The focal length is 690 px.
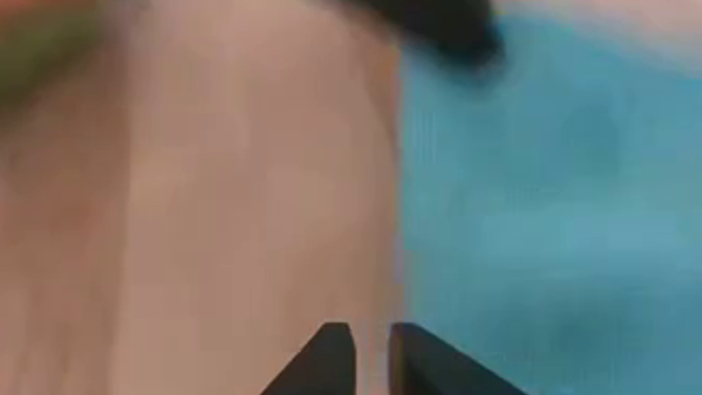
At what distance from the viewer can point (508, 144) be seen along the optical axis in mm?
208

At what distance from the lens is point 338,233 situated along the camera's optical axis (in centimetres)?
19.1

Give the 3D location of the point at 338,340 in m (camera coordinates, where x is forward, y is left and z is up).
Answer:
(0.096, 0.002, -0.020)

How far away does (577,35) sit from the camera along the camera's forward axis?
9.59 inches

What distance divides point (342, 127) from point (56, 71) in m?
0.136

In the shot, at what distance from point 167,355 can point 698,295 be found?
124 mm

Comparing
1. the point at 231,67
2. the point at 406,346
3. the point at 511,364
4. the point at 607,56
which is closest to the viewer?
the point at 406,346

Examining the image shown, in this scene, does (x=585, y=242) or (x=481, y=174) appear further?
(x=481, y=174)

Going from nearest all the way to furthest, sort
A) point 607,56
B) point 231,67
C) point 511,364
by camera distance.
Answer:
point 511,364 → point 607,56 → point 231,67

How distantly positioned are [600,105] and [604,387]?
0.327 ft

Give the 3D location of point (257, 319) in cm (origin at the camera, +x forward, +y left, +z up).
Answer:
(17.3, 2.4, -3.1)

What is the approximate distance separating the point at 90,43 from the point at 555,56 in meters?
0.192

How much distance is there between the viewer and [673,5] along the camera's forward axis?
0.826 feet

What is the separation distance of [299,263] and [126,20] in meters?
0.180

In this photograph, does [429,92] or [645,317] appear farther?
[429,92]

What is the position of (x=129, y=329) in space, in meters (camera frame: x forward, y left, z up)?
(0.175, 0.058, -0.034)

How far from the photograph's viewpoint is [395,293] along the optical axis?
0.174 metres

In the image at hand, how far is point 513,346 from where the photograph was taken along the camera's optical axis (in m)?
0.153

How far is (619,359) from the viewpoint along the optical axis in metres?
0.148

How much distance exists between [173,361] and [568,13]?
0.185 meters

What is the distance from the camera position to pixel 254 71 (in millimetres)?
261

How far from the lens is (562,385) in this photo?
0.145 meters

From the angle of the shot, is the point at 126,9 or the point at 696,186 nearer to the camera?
the point at 696,186
